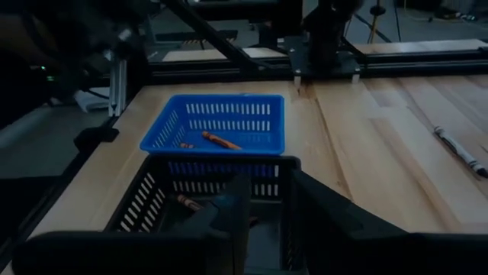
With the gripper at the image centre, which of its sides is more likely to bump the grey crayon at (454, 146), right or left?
right

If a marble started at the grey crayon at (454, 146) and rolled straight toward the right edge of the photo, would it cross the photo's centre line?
no

